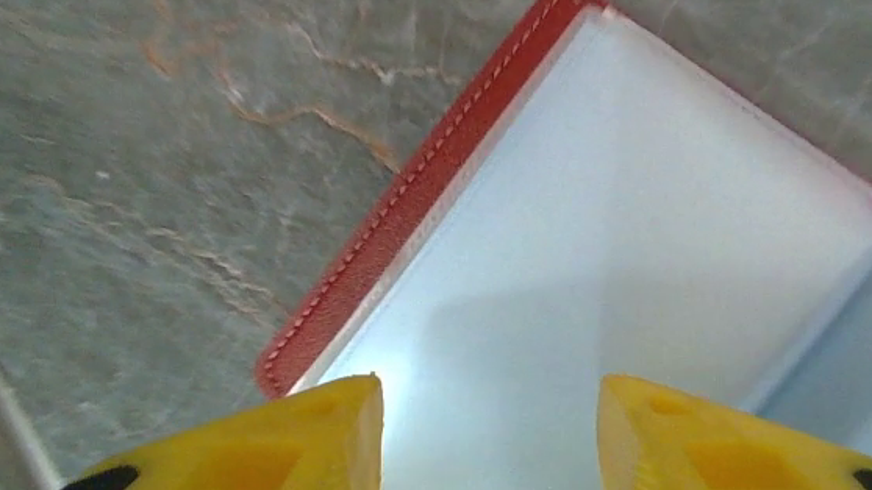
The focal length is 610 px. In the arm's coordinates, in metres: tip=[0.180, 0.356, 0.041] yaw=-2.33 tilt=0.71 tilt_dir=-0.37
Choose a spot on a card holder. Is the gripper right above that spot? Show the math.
Card holder: pixel (405, 214)
Where the gripper would land: (521, 390)
Error right in the picture ≈ -0.024 m
Error up in the picture ≈ 0.032 m
Picture right, in the arm's axes = (cos(yaw), sin(yaw)) = (cos(-2.33), sin(-2.33)) = (-0.688, -0.725)
Picture up, in the arm's axes = (-sin(yaw), cos(yaw)) = (0.725, -0.688)
Move = error right × picture right + error up × picture up = -0.024 × (-0.688, -0.725) + 0.032 × (0.725, -0.688) = (0.040, -0.005) m
New position = tip + move = (0.180, 0.356) + (0.040, -0.005) = (0.220, 0.351) m
Distance to move = √(0.040² + (-0.005)²) = 0.040 m
Lined up (within 0.02 m)? 0.040 ≥ 0.02, so no
